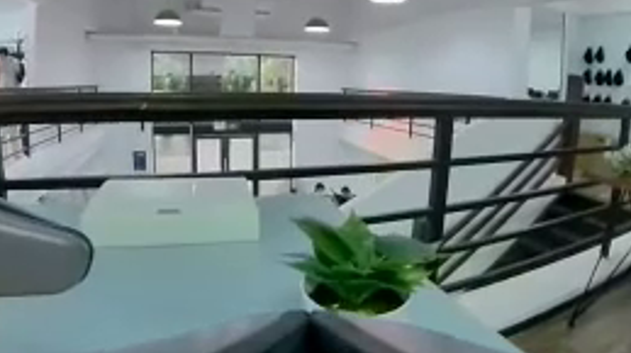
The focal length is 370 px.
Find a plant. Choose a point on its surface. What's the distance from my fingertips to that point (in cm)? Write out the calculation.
Where the fingertips would meet: at (291, 308), depth ≈ 10.7 cm
Plant: at (364, 266), depth ≈ 33.9 cm
Forward = object depth − fingertip depth = 33.9 − 10.7 = 23.2 cm
Right of the fingertips ≈ 5.5 cm
Down from the fingertips ≈ 7.2 cm
Straight-line distance = √(forward² + right² + down²) = √(23.2² + 5.5² + 7.2²) = 24.9 cm
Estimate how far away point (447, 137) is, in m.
1.229
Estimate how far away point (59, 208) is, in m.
0.753
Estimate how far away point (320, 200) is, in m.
0.926
